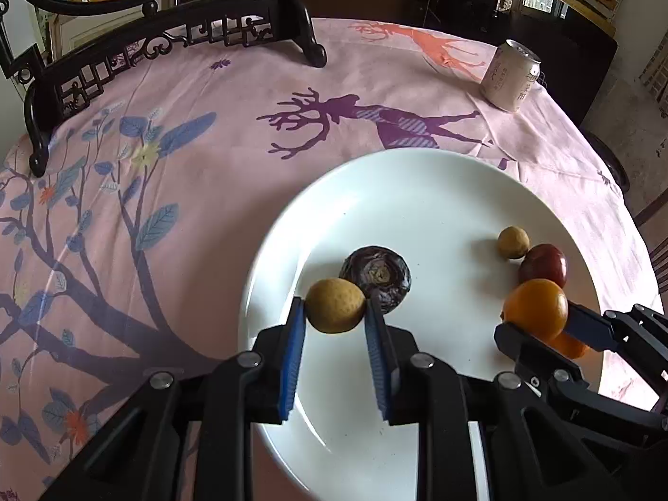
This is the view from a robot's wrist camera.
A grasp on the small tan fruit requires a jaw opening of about 24 millimetres.
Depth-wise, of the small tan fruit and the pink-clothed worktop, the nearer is the small tan fruit.
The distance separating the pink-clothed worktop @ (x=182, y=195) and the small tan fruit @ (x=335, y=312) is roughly 157 millimetres.
